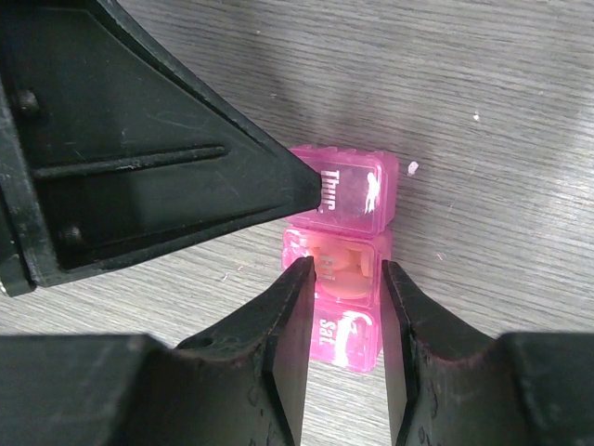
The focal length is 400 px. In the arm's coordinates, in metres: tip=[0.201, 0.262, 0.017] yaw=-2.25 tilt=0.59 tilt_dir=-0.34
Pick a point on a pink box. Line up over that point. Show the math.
Pink box: pixel (355, 213)
Spot straight below the gripper: (345, 269)
Offset right in the picture ≈ 0.006 m
Offset up in the picture ≈ 0.024 m
Picture right, in the arm's axes = (cos(yaw), sin(yaw)) = (cos(-2.25), sin(-2.25)) = (-0.628, -0.778)
Picture up, in the arm's axes = (-sin(yaw), cos(yaw)) = (0.778, -0.628)
Move = offset right × picture right + offset up × picture up = 0.006 × (-0.628, -0.778) + 0.024 × (0.778, -0.628) = (0.015, -0.020) m
Target = tip + move = (0.201, 0.262) + (0.015, -0.020) = (0.216, 0.242) m
Distance to move = √(0.015² + (-0.020)²) = 0.025 m
Lined up to begin with (within 0.02 m)? 0.025 ≥ 0.02, so no
